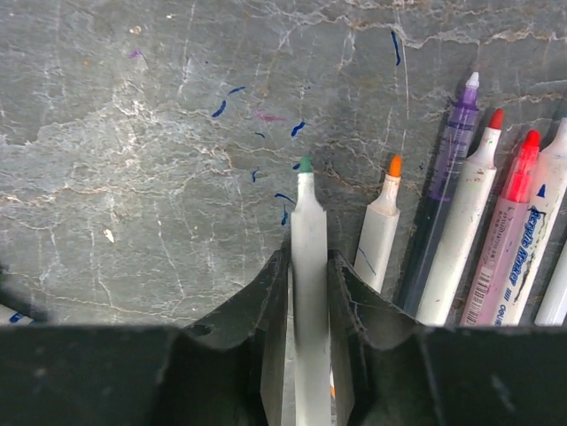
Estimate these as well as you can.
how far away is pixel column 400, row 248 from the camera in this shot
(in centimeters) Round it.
15
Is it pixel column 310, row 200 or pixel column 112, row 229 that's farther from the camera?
pixel column 112, row 229
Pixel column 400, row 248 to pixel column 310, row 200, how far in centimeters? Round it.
5
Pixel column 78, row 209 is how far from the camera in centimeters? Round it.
15
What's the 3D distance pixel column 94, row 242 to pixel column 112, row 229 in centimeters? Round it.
1
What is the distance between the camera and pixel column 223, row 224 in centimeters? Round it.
15
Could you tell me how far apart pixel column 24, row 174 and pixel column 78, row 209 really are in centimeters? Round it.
2
